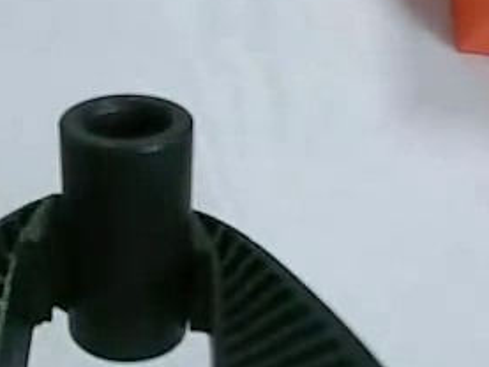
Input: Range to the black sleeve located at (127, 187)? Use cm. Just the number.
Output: 11.9
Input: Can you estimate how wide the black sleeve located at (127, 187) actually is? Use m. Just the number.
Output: 0.023
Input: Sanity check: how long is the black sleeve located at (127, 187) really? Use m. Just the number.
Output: 0.044
